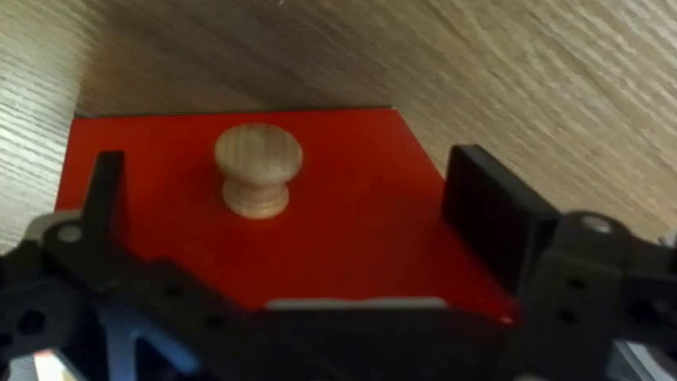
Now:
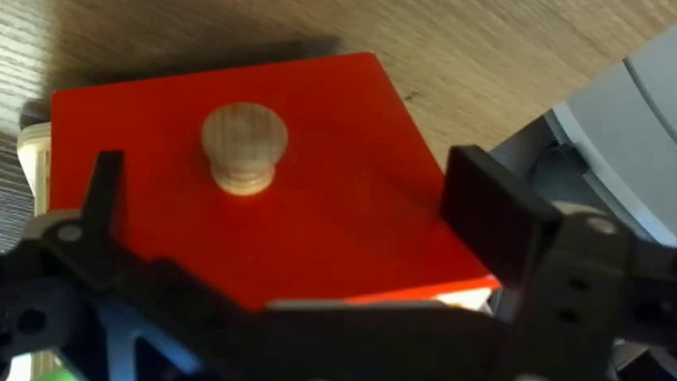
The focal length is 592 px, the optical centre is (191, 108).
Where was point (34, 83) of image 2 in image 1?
hidden
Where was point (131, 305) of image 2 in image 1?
on the gripper
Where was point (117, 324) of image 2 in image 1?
on the gripper
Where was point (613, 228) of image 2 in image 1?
on the gripper
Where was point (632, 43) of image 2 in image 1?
hidden
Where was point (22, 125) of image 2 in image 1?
hidden
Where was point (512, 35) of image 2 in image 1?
hidden
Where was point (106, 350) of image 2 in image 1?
on the gripper
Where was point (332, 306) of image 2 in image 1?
on the gripper
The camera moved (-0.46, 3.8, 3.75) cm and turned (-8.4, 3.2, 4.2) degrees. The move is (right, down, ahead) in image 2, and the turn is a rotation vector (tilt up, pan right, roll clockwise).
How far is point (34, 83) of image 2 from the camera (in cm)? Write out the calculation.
Same point in image 1: hidden, so can't triangulate
Depth: about 22.6 cm
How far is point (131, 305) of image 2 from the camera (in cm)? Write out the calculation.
Same point in image 1: it moves with the camera, so can't triangulate
Depth: about 8.8 cm
